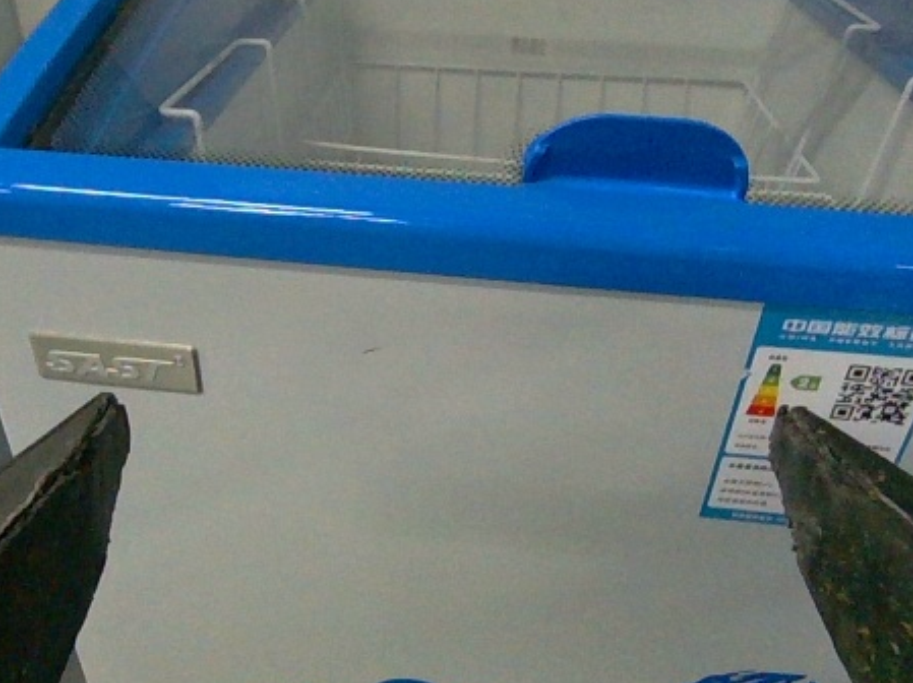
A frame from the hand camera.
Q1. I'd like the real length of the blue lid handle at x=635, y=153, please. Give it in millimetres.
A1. Best guess, 74 mm.

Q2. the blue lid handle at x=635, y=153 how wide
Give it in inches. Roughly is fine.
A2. About 1 in, judging by the image.

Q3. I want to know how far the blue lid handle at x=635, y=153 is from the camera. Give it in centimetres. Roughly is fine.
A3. That's 28 cm.

